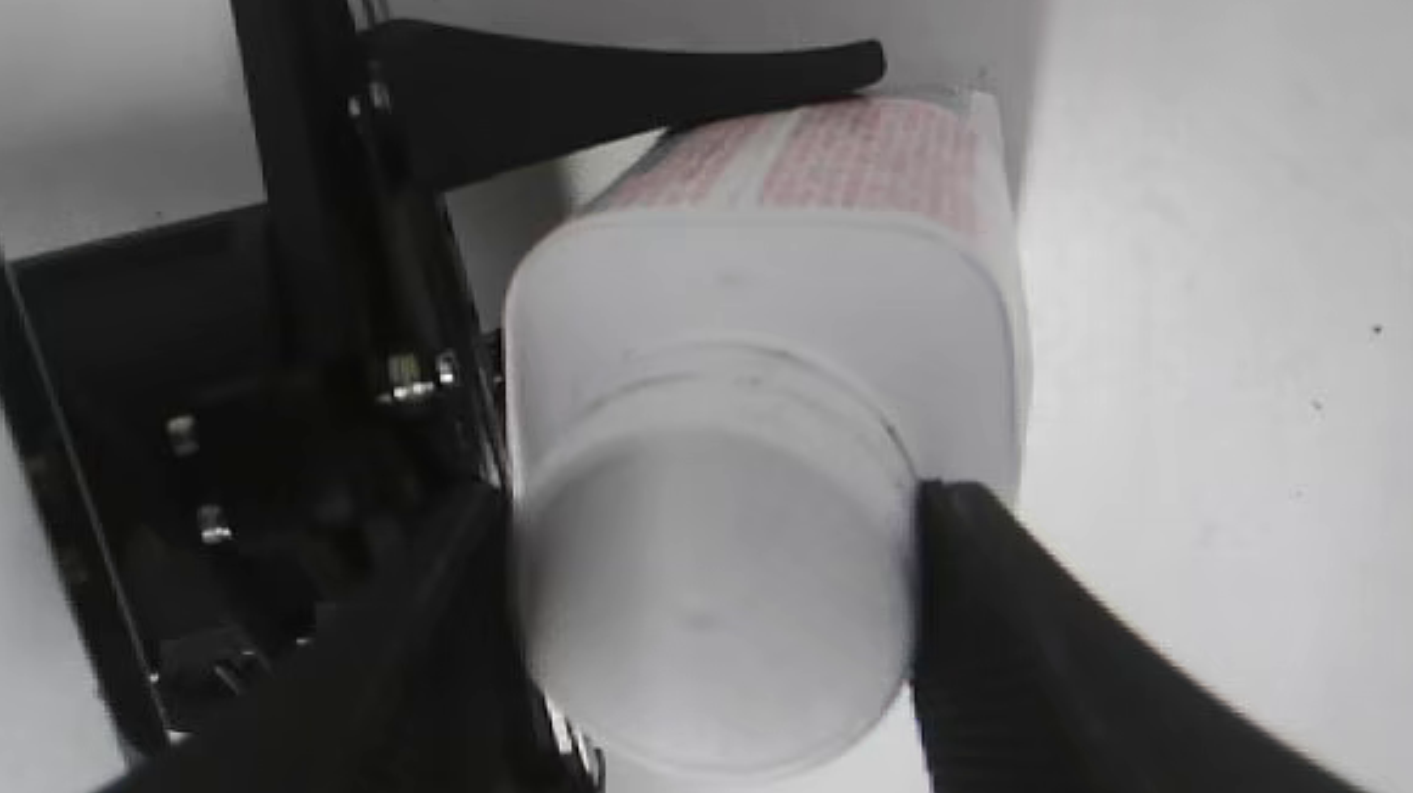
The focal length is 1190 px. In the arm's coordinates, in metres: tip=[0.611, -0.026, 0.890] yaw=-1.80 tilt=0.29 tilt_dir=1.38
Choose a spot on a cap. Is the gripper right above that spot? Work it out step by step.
Cap: at (713, 599)
Going straight down, the gripper lands at: (718, 573)
Error right in the image ≈ 0.003 m
Error up in the image ≈ 0.008 m, after correcting for the viewing angle (in raw pixels, the point is below the landing spot)
Image right, in the arm's axes = (cos(yaw), sin(yaw)) = (cos(-1.80), sin(-1.80)) = (-0.227, -0.974)
Image up, in the arm's axes = (-sin(yaw), cos(yaw)) = (0.974, -0.227)
Move = error right × image right + error up × image up = 0.003 × (-0.227, -0.974) + 0.008 × (0.974, -0.227) = (0.007, -0.005) m
Target = tip + move = (0.611, -0.026) + (0.007, -0.005) = (0.618, -0.031) m
Length of the move = √(0.007² + (-0.005)²) = 0.009 m
Lined up (within 0.02 m)? 0.009 < 0.02, so yes
